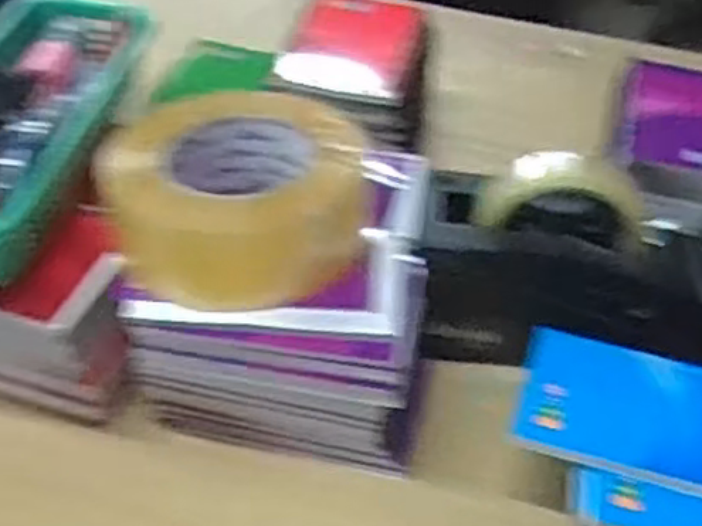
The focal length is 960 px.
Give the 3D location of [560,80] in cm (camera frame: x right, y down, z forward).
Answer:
(20.6, -18.0, 92.6)

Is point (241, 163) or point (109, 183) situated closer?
point (109, 183)

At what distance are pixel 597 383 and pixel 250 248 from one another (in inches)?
7.65

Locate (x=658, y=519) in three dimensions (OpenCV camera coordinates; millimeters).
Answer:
(145, 121, 448)

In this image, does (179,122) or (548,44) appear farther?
(548,44)

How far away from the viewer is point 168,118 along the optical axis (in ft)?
1.680

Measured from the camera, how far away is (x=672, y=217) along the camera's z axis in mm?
591

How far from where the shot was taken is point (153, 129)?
506mm

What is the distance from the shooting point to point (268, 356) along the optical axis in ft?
1.606

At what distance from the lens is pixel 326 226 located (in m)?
0.491

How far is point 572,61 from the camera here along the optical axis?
915 millimetres

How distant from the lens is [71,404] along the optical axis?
543mm

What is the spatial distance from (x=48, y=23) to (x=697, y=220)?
0.422 m

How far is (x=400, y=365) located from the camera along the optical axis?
468mm

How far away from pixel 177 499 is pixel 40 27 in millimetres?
301

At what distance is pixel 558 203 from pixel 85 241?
0.270 meters

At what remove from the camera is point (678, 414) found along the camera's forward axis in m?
0.487

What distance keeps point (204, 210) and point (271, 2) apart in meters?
0.570

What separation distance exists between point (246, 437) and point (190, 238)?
12.2 centimetres

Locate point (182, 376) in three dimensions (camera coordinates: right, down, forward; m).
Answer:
(-0.089, 0.060, 0.512)

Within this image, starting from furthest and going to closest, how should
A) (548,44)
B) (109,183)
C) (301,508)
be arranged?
1. (548,44)
2. (301,508)
3. (109,183)

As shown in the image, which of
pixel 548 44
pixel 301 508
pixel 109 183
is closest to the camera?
pixel 109 183

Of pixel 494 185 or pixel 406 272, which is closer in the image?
pixel 406 272
